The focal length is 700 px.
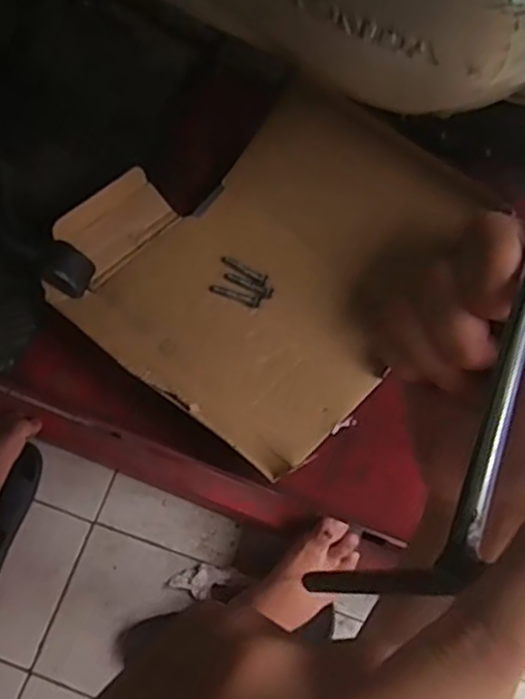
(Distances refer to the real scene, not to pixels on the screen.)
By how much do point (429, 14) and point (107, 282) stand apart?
31.5 centimetres

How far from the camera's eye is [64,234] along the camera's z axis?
535 mm

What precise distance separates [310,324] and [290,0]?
0.255 m

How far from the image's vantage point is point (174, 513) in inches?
36.86

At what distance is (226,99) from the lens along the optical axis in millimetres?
633

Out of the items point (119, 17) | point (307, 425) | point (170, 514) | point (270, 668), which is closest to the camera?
point (270, 668)

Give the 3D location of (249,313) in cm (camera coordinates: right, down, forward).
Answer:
(-1.1, -2.8, 54.7)

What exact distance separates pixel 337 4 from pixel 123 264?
28.7 centimetres

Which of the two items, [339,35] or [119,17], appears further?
[119,17]

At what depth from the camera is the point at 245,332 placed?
540mm

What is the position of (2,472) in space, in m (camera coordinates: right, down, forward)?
(-0.326, 0.154, 0.847)

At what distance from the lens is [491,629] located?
5.37 inches

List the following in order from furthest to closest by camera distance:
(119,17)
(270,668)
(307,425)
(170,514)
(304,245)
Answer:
1. (170,514)
2. (119,17)
3. (304,245)
4. (307,425)
5. (270,668)

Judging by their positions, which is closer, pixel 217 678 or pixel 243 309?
pixel 217 678

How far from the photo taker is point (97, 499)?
928 mm

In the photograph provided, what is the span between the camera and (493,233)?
0.232m

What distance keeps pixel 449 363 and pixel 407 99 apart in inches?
6.56

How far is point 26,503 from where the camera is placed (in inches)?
35.59

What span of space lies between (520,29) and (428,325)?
15.5 cm

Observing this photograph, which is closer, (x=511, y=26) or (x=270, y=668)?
(x=270, y=668)

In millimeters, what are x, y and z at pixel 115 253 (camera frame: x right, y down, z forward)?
(-119, -78, 557)

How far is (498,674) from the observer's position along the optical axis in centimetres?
13.7

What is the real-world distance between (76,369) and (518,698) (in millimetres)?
694
